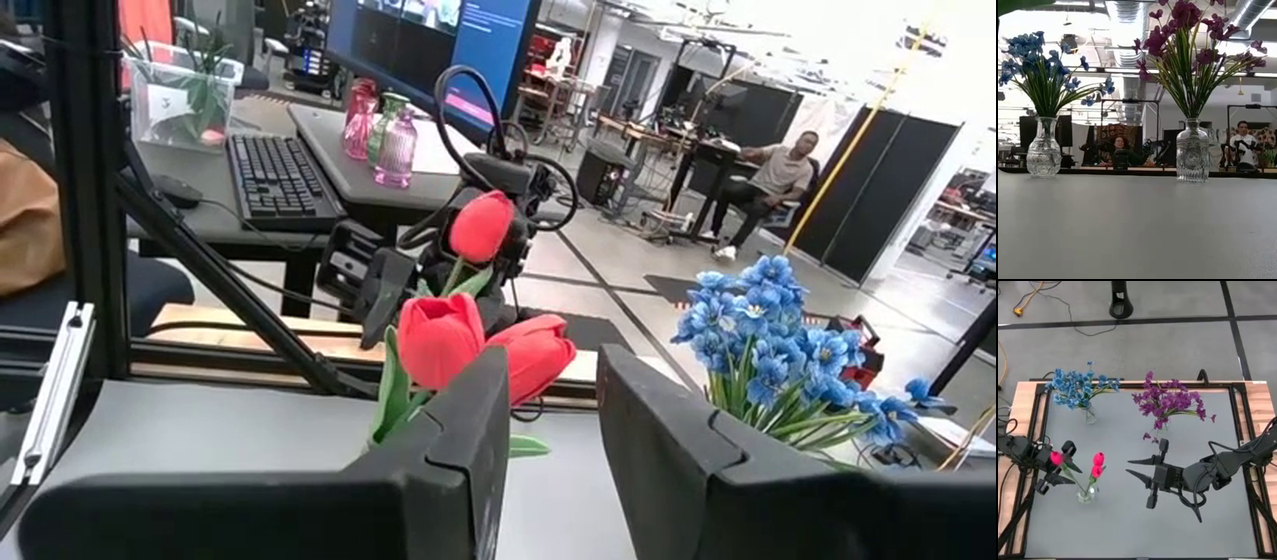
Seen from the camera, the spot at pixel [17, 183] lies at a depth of 3.3ft.
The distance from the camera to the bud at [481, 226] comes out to 1.1ft.
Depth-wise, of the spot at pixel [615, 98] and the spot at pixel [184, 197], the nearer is the spot at pixel [184, 197].
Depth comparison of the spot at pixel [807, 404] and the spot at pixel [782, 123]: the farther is the spot at pixel [782, 123].
